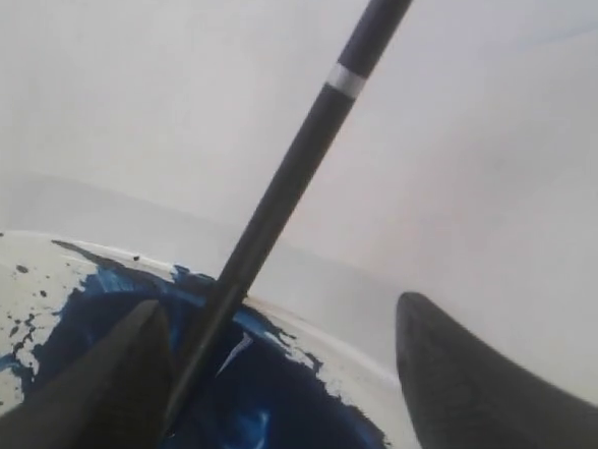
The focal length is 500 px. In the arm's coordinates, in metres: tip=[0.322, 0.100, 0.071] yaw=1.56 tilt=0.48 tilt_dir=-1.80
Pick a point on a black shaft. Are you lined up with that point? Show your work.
Black shaft: pixel (391, 0)
Spot straight below the gripper: (358, 256)
Offset right in the picture ≈ 0.003 m
Offset up in the picture ≈ 0.085 m
Picture right, in the arm's axes = (cos(yaw), sin(yaw)) = (cos(1.56), sin(1.56)) = (0.011, 1.000)
Picture up, in the arm's axes = (-sin(yaw), cos(yaw)) = (-1.000, 0.011)
Move = offset right × picture right + offset up × picture up = 0.003 × (0.011, 1.000) + 0.085 × (-1.000, 0.011) = (-0.085, 0.004) m
Target = tip + move = (0.322, 0.100) + (-0.085, 0.004) = (0.237, 0.104) m
Length of the move = √((-0.085)² + 0.004²) = 0.085 m
Lined up (within 0.02 m)? 0.085 ≥ 0.02, so no
